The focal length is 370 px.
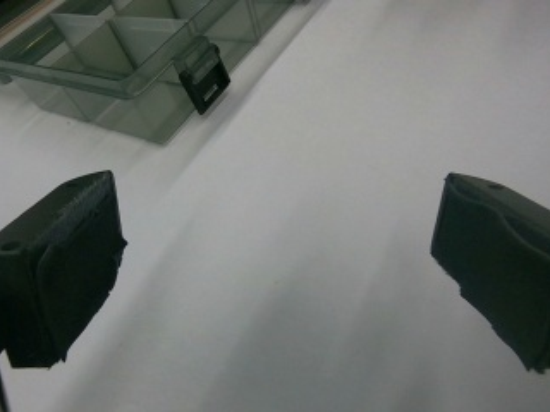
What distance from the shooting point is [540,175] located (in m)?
0.138

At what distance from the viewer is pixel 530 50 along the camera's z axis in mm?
178

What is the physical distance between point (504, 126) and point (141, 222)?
0.157m

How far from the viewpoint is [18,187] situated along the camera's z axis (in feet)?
0.658

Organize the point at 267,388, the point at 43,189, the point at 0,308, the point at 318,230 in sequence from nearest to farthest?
the point at 0,308 < the point at 267,388 < the point at 318,230 < the point at 43,189

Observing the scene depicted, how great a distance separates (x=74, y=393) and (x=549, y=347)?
13.5 centimetres

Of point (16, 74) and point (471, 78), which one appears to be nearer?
point (471, 78)

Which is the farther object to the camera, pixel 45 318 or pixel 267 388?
pixel 267 388

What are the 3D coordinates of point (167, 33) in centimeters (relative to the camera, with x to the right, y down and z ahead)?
(-5.7, -9.1, 19.3)

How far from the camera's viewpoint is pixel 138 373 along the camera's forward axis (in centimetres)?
12.3

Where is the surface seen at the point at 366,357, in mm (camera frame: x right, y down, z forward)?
(27, 45, 113)

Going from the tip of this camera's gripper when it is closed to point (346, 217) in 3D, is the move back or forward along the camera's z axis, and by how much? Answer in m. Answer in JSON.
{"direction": "forward", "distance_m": 0.032}

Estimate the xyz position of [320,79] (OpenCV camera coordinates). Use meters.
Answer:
(0.024, -0.067, 0.199)

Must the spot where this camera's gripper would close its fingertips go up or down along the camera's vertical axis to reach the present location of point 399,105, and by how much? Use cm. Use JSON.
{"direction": "up", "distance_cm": 4.8}

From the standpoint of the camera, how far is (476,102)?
16.6 cm

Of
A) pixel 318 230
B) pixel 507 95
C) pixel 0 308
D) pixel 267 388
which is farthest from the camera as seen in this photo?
pixel 507 95

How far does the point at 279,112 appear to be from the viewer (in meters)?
0.190

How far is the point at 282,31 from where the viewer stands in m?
0.238

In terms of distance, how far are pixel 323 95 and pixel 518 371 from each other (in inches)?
5.49

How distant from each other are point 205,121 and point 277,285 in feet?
0.350

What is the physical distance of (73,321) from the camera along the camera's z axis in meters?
0.072

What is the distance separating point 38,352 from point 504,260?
0.088 m

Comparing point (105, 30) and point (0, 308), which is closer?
point (0, 308)

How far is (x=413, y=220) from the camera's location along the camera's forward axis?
0.138 m

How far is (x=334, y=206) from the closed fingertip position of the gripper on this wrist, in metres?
0.042

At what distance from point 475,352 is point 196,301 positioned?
90 millimetres

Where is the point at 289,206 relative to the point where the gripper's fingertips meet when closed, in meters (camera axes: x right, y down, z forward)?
(0.003, -0.002, 0.041)
